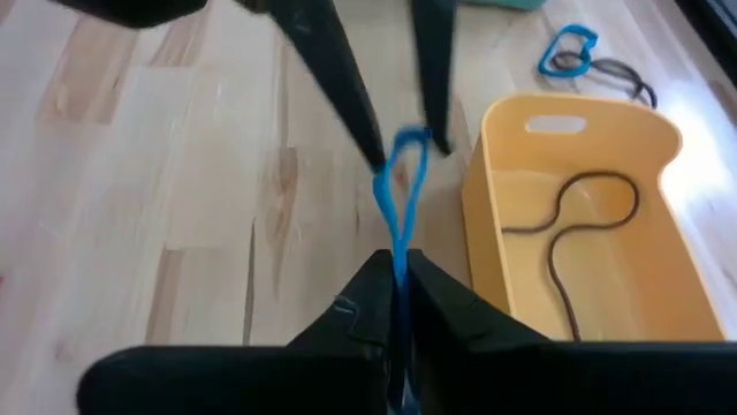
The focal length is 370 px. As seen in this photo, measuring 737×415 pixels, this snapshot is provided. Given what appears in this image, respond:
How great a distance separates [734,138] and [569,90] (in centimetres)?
12.0

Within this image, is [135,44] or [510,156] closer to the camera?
[510,156]

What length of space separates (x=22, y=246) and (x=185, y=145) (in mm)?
91

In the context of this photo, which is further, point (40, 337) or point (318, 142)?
point (318, 142)

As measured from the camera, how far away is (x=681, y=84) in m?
0.29

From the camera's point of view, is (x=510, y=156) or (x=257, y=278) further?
(x=510, y=156)

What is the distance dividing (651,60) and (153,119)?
1.210ft

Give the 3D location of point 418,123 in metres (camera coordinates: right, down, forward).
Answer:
(0.034, -0.052, 0.242)

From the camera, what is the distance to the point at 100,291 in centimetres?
17.5

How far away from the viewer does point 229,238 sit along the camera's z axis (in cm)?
19.4

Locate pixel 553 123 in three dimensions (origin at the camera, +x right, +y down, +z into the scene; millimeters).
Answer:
(97, -41, 193)

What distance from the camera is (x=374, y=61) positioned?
0.27 meters

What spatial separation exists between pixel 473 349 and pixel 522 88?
0.833ft

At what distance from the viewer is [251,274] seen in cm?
18.6

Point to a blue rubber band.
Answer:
(400, 190)

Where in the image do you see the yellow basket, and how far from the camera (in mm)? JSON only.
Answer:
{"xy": [582, 208], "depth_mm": 217}

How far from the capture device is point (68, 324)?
0.547 feet

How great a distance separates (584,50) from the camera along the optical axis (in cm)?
28.4

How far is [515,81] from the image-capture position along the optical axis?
270mm
